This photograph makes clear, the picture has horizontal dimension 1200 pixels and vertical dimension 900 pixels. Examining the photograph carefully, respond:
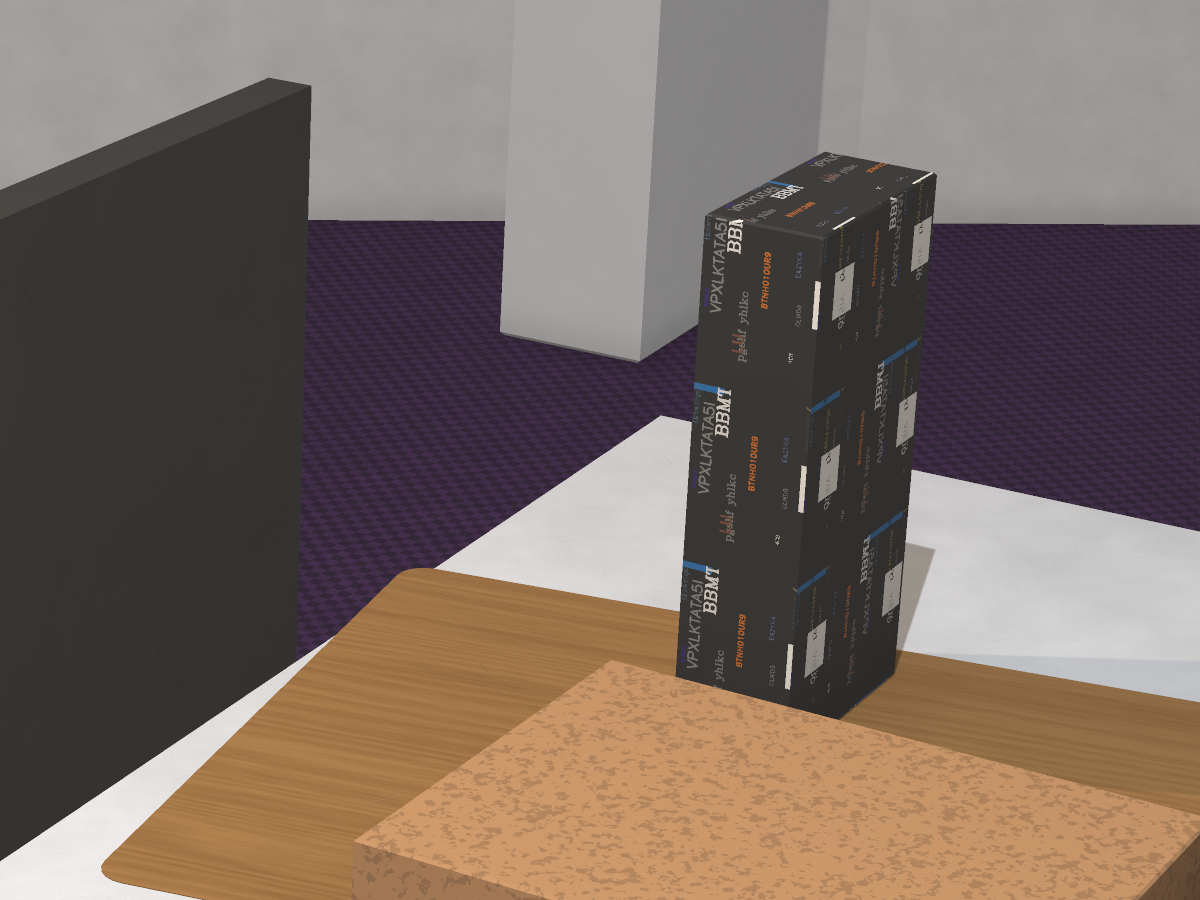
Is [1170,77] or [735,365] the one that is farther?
[1170,77]

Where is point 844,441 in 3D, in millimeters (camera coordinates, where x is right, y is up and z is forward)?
(76, 3, 1220)

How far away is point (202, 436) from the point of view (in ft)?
5.07

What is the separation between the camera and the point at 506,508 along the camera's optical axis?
340.9cm

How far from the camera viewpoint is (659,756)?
1113 mm

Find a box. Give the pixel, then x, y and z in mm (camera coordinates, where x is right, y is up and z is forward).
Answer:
[805, 433], at (63, 5, 1194)

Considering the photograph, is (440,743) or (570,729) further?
(440,743)

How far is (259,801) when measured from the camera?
1189mm

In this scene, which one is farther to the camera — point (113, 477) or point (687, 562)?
point (113, 477)

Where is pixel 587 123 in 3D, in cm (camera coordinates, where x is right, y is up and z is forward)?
(-1.2, 31.2, 372.8)

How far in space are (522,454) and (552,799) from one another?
245.5 centimetres

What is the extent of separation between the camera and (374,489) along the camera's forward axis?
3.44m

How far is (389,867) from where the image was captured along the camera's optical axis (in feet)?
3.45

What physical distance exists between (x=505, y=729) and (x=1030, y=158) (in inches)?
121.28

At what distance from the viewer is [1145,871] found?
1.06 metres

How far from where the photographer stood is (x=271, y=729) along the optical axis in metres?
1.24

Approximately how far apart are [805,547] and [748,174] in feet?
9.01

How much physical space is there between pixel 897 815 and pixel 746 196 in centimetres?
22.0
